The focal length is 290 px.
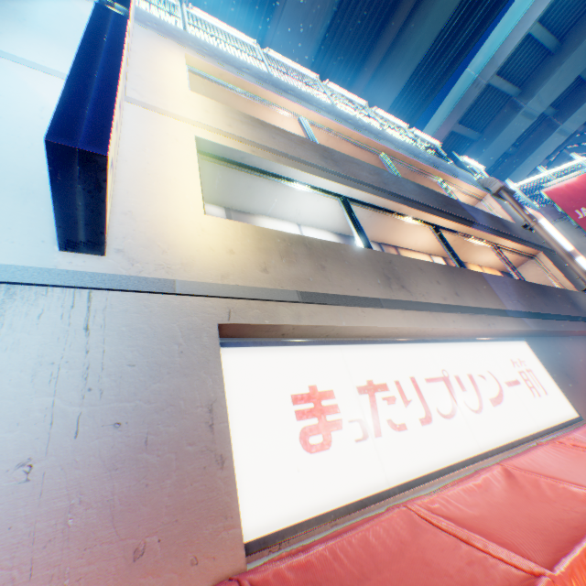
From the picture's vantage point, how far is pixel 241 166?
14.9 feet

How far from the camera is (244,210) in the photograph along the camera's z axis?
536 centimetres

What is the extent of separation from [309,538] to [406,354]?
2.37 metres

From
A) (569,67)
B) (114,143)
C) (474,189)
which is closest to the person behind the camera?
(114,143)

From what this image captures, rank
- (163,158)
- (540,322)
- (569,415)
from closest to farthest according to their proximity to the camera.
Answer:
(163,158), (569,415), (540,322)

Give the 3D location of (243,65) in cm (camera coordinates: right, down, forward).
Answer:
(-117, -536, 690)

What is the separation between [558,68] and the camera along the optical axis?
20.5m

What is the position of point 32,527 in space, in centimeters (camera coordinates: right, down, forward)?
(-124, 112, 140)

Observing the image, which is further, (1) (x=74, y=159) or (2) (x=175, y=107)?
(2) (x=175, y=107)

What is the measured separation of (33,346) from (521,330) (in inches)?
270

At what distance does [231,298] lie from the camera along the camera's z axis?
2750 millimetres

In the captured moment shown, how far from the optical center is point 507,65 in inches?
827

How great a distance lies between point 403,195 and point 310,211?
2431mm

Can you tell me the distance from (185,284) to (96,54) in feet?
6.48

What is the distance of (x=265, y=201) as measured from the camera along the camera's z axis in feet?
17.4

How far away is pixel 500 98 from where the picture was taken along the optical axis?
2298 centimetres

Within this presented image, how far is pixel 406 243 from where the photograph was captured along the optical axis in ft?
24.5

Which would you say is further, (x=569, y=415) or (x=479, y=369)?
(x=569, y=415)

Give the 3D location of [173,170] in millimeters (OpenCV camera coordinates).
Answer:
(-1397, -1429, 3426)

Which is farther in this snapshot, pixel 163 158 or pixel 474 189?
pixel 474 189

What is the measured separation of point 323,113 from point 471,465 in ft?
26.1

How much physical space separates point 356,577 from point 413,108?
94.2 feet

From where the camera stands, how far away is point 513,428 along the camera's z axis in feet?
12.9
